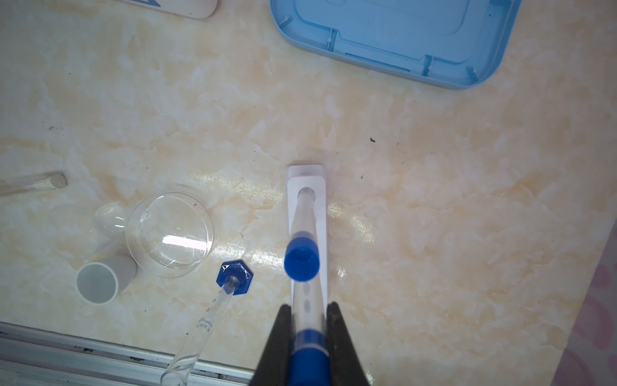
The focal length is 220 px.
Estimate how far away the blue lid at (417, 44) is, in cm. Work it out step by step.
Real size ~ 21.8 cm
Opposite edges: (293, 44), (506, 44)
Size in the image = 506 - 293 = 213 px
Depth = focal length * real size / size in the image = 220 * 21.8 / 213 = 22.5 cm
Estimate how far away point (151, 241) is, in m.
0.258
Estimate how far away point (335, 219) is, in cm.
25.8
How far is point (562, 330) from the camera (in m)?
0.281
